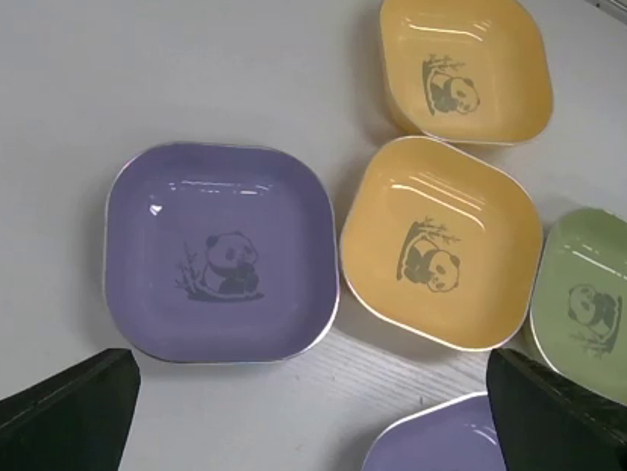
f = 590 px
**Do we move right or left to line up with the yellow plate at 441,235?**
right

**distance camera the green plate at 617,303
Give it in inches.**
18.7 in

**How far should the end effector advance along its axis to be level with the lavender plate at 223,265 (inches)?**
7.3 in

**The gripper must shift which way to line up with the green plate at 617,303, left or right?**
right

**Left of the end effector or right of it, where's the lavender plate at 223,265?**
left

